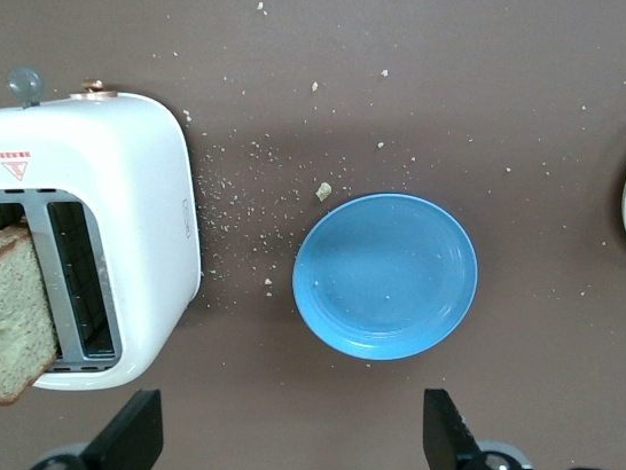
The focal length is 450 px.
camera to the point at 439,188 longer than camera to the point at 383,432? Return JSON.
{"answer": false}

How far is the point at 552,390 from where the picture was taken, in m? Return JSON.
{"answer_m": 0.55}

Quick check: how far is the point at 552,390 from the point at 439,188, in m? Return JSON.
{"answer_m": 0.31}

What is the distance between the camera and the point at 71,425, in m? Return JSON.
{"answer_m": 0.58}

